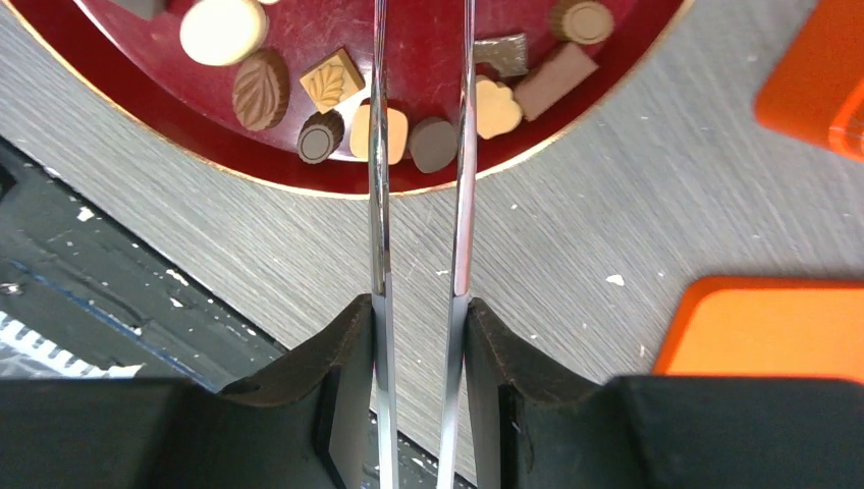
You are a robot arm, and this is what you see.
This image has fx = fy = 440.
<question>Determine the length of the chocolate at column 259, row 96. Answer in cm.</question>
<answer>3.4 cm.</answer>
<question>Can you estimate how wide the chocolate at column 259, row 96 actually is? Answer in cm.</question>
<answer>2.3 cm.</answer>
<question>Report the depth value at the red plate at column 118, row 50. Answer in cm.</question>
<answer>19.9 cm.</answer>
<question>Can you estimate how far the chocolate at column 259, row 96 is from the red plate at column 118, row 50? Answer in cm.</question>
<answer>6.9 cm.</answer>
